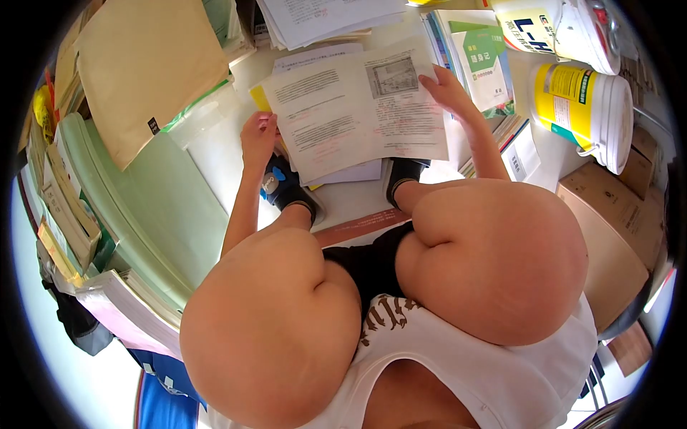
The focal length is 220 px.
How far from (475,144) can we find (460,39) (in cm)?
27.9

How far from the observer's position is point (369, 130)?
49.9 cm

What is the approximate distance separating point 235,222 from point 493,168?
48.0 cm

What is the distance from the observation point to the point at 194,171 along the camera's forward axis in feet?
1.493

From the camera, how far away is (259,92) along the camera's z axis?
39.6 centimetres

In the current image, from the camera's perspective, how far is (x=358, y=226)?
0.611m

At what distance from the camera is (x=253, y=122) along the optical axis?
0.393 m

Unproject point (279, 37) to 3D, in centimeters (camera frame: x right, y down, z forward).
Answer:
(-10.6, -27.4, 24.6)

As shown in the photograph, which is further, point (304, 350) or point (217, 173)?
point (217, 173)

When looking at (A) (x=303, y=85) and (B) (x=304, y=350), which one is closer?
(B) (x=304, y=350)

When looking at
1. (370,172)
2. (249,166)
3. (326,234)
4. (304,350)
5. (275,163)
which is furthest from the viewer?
(326,234)

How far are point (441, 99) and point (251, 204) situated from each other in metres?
0.394

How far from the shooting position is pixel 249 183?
1.250 feet

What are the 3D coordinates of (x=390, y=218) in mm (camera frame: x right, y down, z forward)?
(118, 13, 603)

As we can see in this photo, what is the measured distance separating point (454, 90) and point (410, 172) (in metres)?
0.248

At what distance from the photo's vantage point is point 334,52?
0.391 m

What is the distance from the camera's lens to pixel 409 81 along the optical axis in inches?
15.29

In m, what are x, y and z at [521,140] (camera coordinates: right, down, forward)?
(0.544, -0.229, 0.499)

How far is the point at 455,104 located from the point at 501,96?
0.296 meters

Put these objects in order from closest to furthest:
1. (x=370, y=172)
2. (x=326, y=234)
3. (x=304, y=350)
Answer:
(x=304, y=350)
(x=370, y=172)
(x=326, y=234)

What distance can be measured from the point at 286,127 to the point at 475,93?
45.8 centimetres

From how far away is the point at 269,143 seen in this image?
39.9cm

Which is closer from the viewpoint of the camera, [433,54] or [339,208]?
[433,54]
